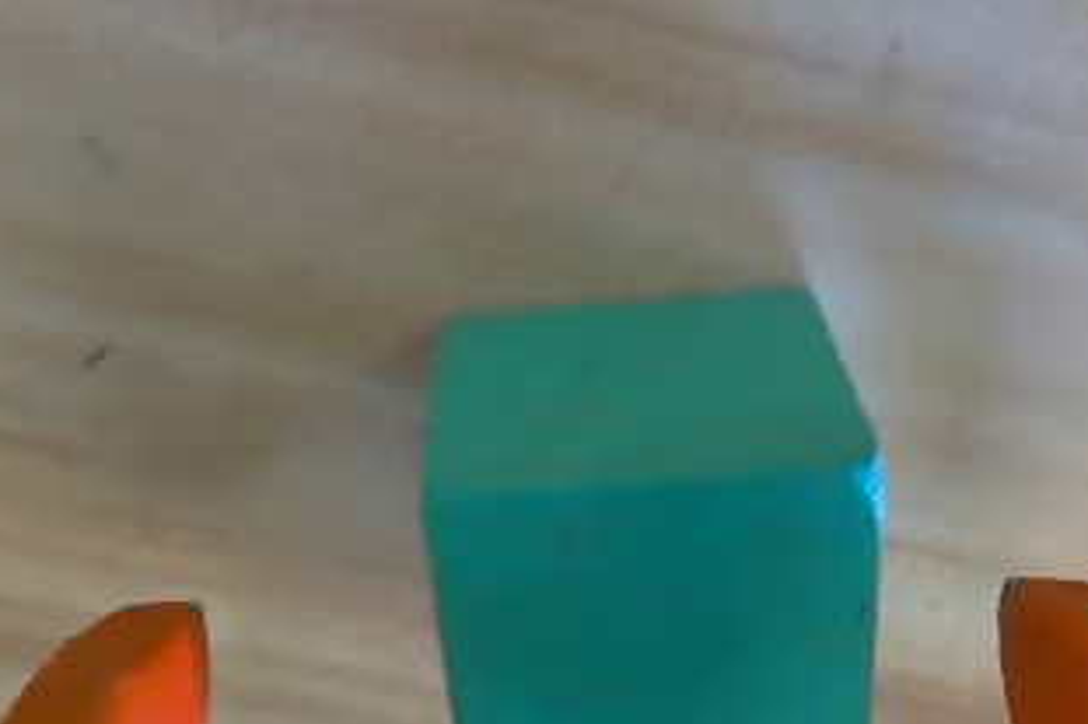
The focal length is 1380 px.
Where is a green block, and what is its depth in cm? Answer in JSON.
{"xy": [655, 554], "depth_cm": 12.1}
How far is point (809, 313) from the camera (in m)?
0.144
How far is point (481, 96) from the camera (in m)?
0.140
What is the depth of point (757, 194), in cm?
14.5
